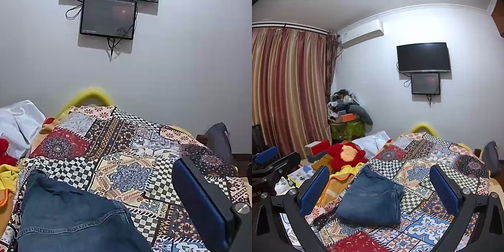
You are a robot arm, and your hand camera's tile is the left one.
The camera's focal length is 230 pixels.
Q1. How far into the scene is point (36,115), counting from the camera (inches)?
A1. Roughly 43.6 inches.

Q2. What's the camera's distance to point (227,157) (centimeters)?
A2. Depth: 178.0 centimeters.

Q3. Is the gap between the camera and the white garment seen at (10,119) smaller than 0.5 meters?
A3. No

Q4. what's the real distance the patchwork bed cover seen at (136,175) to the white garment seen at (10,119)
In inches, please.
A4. Looks like 27.9 inches.

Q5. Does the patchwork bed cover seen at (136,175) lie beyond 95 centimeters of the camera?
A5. No

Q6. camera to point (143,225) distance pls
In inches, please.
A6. Estimated at 20.1 inches.

